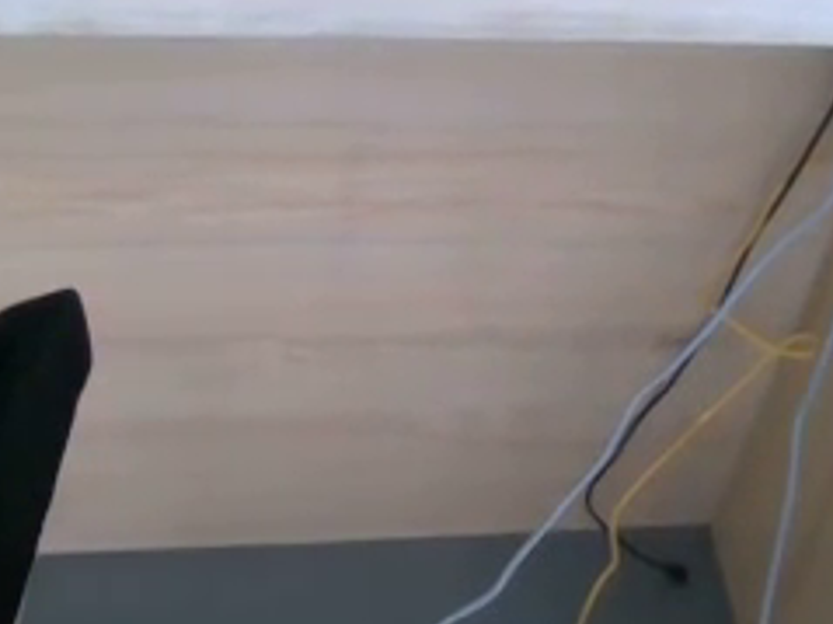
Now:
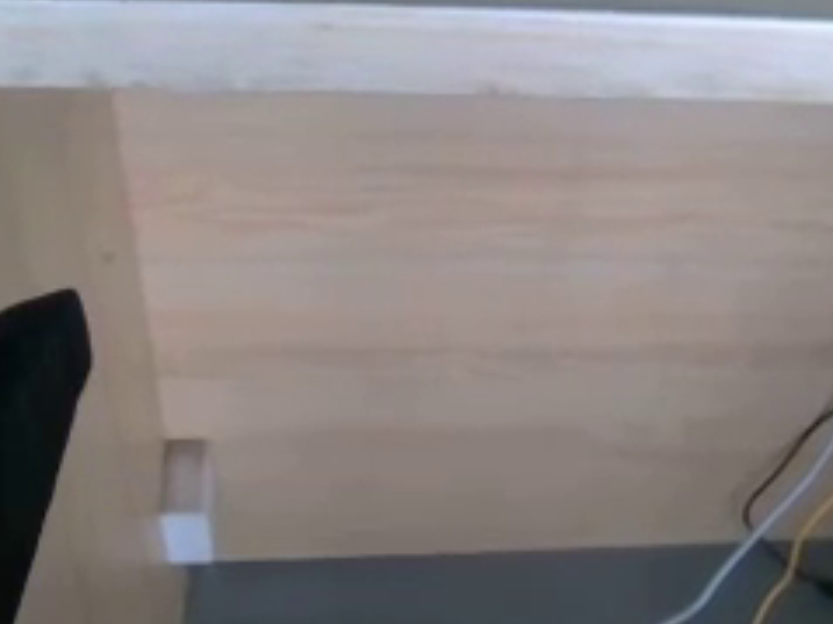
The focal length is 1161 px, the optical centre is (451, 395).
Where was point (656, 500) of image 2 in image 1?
[498, 487]
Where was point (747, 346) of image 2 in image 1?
[561, 331]
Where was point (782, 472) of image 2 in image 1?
[621, 459]
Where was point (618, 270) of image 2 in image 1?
[413, 254]
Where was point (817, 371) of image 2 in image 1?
[637, 356]
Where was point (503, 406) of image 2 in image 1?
[322, 392]
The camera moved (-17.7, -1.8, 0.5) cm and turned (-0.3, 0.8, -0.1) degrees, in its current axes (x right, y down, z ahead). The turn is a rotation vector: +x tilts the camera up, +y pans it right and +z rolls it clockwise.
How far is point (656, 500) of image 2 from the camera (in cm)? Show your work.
In image 1: (498, 487)
Lens distortion: small
Without the rotation = (498, 487) rotated by (0.3, -0.8, 0.1) degrees = (482, 481)
Parallax in x = 482 - 656 = -174 px
Pixels from centre = 482 - 451 = 31 px
Depth = (focal length * move right - pixels from centre * move ahead) / parallax = (1161 * (-17.7) - 31 * 0.5) / (-174) = (-20549.7 - 15.5) / (-174) = -20565.2 / (-174) = 118.2 cm
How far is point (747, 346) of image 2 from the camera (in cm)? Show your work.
In image 1: (561, 331)
Lens distortion: small
Without the rotation = (561, 331) rotated by (0.3, -0.8, 0.1) degrees = (545, 325)
Parallax in x = 545 - 747 = -202 px
Pixels from centre = 545 - 451 = 94 px
Depth = (focal length * move right - pixels from centre * move ahead) / parallax = (1161 * (-17.7) - 94 * 0.5) / (-202) = (-20549.7 - 47) / (-202) = -20596.7 / (-202) = 102.0 cm
